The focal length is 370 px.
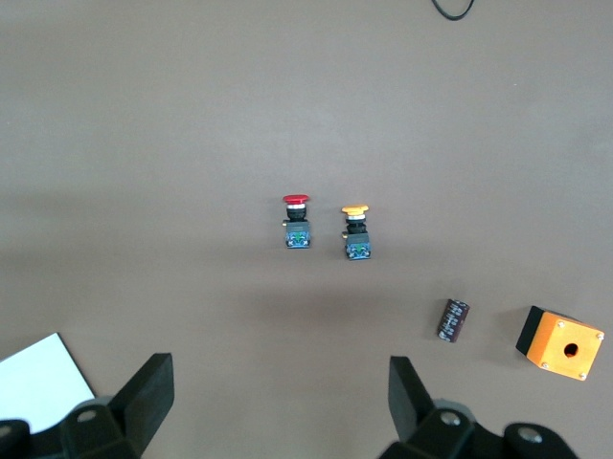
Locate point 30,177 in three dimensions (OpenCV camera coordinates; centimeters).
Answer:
(-43.1, -8.3, 56.8)

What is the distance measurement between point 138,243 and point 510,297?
0.591 meters

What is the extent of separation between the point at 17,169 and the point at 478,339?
77.0 centimetres

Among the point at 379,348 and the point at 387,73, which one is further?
the point at 379,348

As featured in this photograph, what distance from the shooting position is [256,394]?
1.990 feet

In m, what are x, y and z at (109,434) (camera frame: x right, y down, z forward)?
(-0.055, 0.056, 0.101)

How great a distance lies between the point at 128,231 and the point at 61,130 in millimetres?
182

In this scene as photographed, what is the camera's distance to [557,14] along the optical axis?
0.530m

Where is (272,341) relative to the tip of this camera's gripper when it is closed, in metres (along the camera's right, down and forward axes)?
(-0.048, 0.119, 0.432)

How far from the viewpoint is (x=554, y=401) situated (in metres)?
0.601

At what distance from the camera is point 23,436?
9.8 centimetres

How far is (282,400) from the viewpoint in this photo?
1.992 ft

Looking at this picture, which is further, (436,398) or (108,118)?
(436,398)

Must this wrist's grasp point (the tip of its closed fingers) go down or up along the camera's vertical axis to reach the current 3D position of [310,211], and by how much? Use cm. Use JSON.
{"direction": "up", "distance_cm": 8.9}

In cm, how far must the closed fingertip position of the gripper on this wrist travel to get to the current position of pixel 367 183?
43.2

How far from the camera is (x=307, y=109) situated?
550 mm

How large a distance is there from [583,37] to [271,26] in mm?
453

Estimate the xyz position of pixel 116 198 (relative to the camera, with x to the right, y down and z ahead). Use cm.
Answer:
(-29.8, -5.0, 57.0)

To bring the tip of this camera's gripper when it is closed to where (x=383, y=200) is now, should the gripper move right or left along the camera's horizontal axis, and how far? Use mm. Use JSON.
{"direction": "right", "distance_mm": 125}

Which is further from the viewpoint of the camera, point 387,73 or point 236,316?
point 236,316

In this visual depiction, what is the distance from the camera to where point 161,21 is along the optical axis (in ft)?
1.763

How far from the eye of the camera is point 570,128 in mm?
549

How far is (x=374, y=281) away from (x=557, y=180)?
0.319 metres

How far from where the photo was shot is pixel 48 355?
56.1 centimetres

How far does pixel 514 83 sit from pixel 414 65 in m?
0.151
